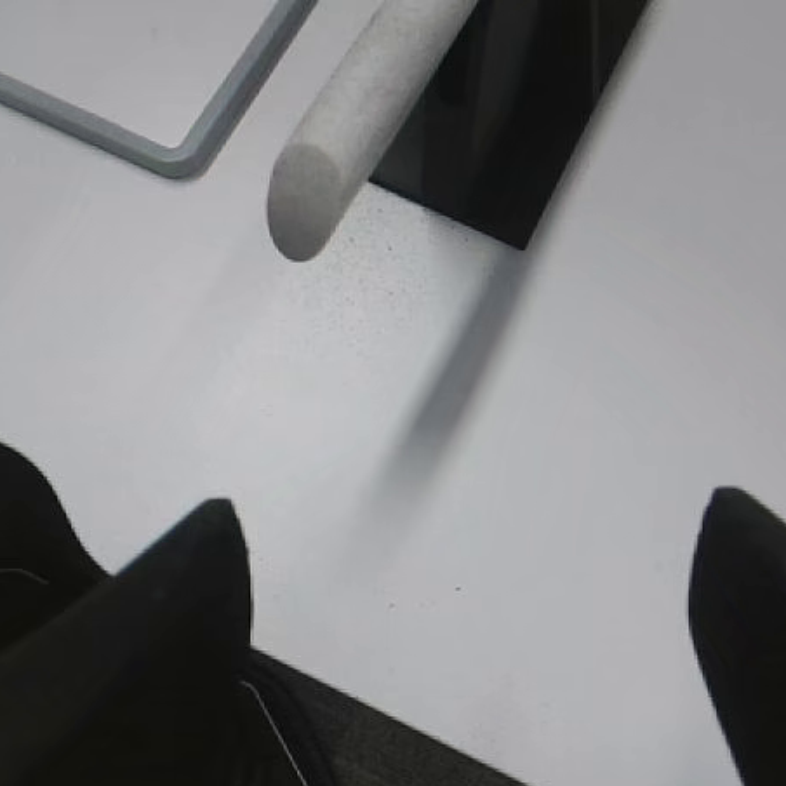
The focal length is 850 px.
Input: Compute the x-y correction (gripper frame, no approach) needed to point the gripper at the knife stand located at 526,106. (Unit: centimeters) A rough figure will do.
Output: Right by 3 centimeters; up by 3 centimeters.
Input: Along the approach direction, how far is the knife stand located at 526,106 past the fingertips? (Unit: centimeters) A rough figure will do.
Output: 28 centimeters.
